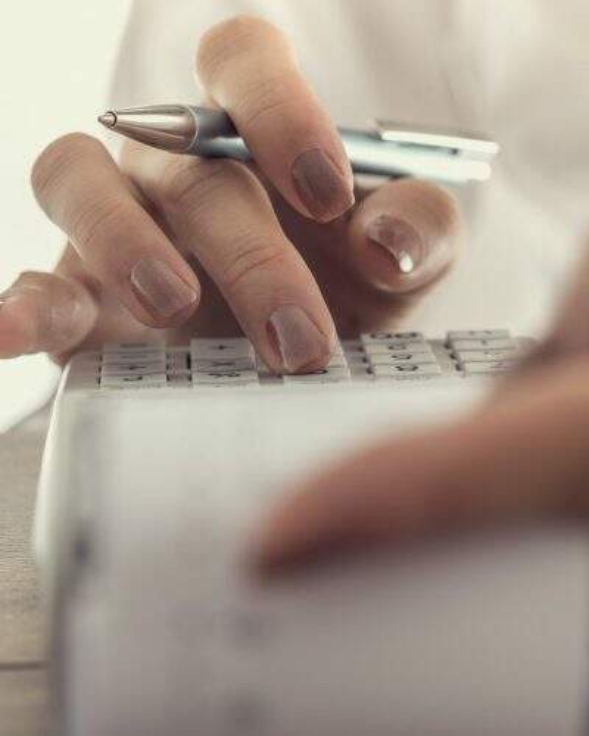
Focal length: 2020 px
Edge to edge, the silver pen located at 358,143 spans 11 millimetres.
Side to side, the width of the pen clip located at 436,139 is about 6 millimetres.
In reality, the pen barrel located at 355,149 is 11 millimetres wide.
